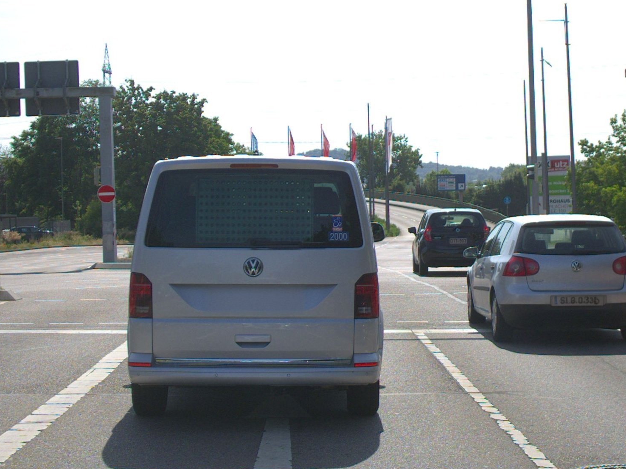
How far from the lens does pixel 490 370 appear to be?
13988 millimetres

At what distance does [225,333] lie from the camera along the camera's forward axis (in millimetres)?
9788

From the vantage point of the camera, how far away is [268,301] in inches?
389

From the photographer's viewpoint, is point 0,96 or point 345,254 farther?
point 0,96

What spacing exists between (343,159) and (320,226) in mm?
658

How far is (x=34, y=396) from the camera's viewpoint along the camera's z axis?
39.6 ft

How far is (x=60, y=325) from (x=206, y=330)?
31.5ft

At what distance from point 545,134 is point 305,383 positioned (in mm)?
40605

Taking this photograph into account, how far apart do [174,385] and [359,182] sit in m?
1.85

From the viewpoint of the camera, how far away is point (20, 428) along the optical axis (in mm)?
10309

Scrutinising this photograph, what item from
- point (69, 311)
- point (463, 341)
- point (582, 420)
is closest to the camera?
point (582, 420)

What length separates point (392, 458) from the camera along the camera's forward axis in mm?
9136

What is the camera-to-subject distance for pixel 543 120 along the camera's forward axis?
49276 millimetres

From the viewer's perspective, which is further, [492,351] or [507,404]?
[492,351]

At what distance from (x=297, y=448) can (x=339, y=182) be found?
1.81 m

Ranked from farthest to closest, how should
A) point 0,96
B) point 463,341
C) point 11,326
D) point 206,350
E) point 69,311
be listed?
point 0,96
point 69,311
point 11,326
point 463,341
point 206,350

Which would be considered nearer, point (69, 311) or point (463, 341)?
point (463, 341)

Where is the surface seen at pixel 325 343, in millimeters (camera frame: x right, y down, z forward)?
(84, 732, 9799)

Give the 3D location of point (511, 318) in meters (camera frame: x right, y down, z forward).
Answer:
(2.30, 0.97, 16.79)

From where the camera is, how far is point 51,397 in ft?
39.1

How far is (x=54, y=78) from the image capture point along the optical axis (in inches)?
1915

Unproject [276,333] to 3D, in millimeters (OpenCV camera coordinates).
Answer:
(-249, 664, 9802)

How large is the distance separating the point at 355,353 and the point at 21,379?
460 centimetres
